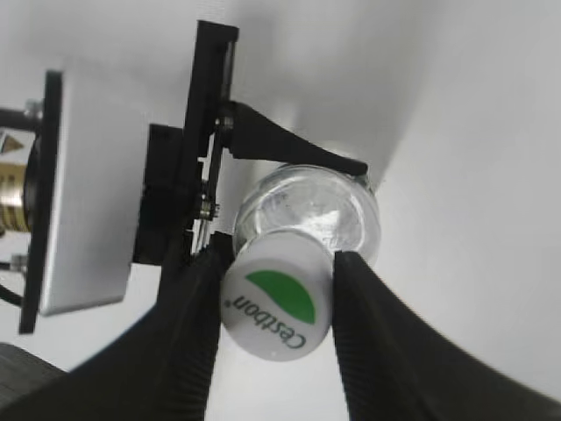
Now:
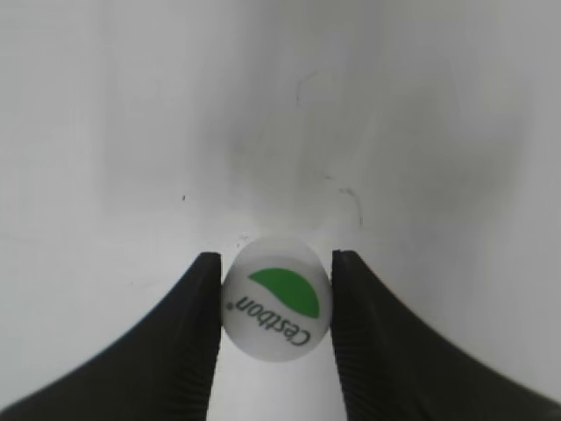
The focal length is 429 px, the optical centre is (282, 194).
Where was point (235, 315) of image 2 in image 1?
moved
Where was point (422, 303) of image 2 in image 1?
out of view
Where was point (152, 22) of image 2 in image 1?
out of view
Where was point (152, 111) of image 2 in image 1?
out of view
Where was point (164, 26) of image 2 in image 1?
out of view
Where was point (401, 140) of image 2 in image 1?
out of view
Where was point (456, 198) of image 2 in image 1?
out of view
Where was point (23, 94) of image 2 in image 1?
out of view
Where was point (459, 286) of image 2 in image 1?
out of view
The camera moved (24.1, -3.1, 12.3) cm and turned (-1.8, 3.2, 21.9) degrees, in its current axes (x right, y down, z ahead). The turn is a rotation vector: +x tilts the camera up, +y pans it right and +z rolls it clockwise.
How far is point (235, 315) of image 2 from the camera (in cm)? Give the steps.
Same point in image 1: it moved, so can't triangulate
Depth: about 11.4 cm
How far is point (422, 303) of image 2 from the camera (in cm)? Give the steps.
Same point in image 1: out of view, so can't triangulate
Depth: about 15.9 cm
